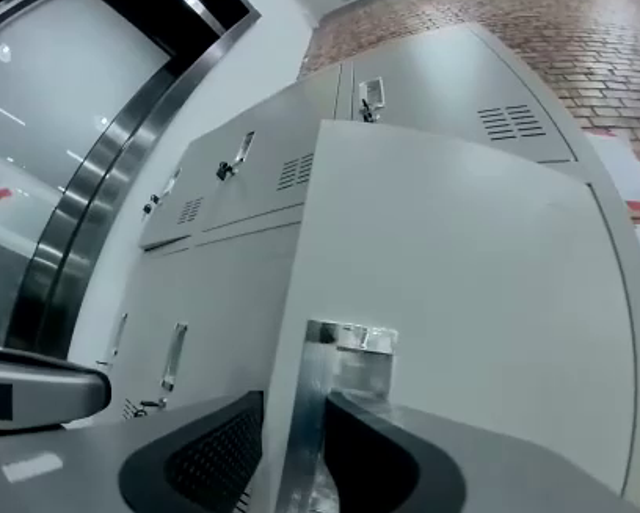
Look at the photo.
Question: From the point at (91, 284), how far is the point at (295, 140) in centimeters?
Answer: 62.7

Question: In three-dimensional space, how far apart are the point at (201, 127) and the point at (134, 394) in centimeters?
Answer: 96.0

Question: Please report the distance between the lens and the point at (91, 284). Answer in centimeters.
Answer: 46.5

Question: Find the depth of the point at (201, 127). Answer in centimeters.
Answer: 85.0

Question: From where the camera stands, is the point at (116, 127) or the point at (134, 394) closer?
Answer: point at (134, 394)

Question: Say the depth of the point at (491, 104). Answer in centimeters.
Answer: 24.4

